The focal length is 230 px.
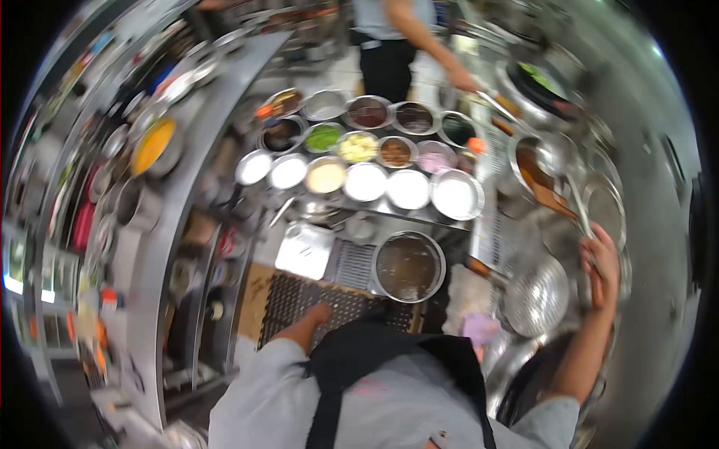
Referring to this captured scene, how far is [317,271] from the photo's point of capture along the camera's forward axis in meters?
1.014

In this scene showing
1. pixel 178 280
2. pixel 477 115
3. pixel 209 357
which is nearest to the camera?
pixel 477 115

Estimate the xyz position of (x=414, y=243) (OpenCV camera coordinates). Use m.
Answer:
(0.248, 0.059, 0.951)

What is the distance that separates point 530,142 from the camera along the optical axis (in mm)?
491

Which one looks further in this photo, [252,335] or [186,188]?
[252,335]

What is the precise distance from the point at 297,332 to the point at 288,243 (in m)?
0.636

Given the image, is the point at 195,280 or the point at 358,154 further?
the point at 195,280

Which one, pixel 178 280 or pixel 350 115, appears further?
pixel 178 280

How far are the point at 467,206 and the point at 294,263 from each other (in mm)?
775

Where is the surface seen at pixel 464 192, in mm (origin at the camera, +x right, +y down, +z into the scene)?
(309, -106, 593)

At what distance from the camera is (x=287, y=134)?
665mm

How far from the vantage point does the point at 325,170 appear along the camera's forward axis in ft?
2.196

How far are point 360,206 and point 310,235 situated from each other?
0.428 m

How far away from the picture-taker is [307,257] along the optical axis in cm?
105.1

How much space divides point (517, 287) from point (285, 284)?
3.851 ft

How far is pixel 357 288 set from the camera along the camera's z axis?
1.293 metres

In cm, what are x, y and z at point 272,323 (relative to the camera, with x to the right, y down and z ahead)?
(-49.5, 56.2, 124.1)

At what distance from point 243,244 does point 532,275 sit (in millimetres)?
1293

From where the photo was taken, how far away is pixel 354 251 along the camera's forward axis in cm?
138.1

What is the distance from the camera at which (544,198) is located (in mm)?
338

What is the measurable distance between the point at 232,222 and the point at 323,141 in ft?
2.129

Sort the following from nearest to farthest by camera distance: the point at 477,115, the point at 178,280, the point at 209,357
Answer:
the point at 477,115 → the point at 178,280 → the point at 209,357

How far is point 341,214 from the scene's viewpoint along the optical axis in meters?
0.989
